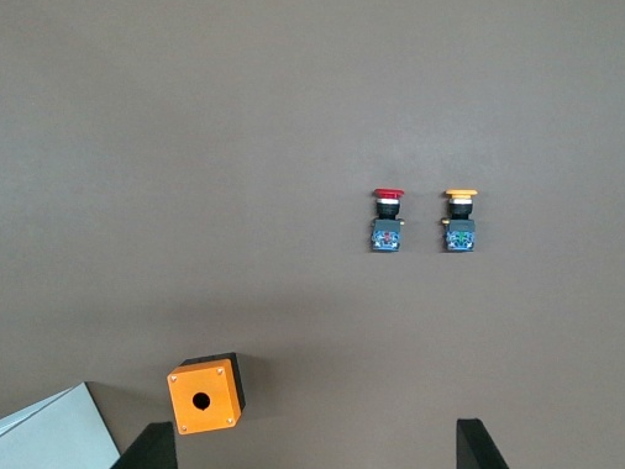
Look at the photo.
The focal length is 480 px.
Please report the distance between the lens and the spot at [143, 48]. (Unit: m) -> Estimated at 0.634 meters.
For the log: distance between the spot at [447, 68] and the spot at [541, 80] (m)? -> The distance is about 0.121 meters.
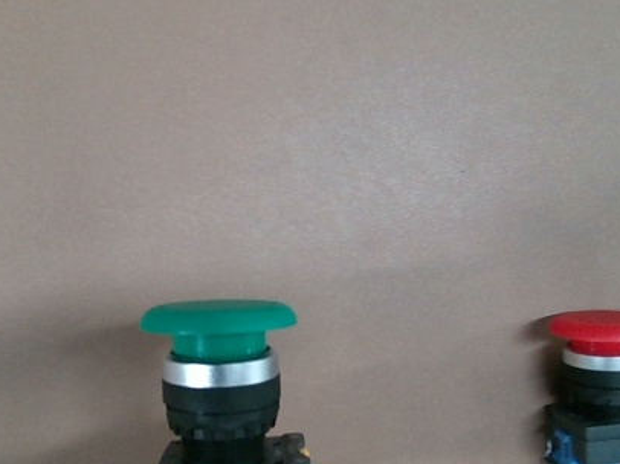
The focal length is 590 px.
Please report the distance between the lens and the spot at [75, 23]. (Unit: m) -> Estimated at 0.229 meters.
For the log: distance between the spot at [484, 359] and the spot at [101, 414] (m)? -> The distance is about 0.156 meters.
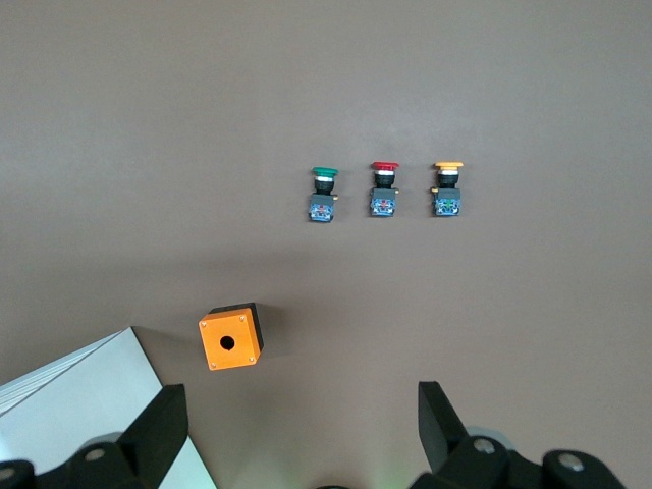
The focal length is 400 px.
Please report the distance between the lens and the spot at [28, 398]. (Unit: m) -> Estimated at 0.414 meters.
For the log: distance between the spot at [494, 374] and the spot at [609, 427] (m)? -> The distance is about 0.212 meters.
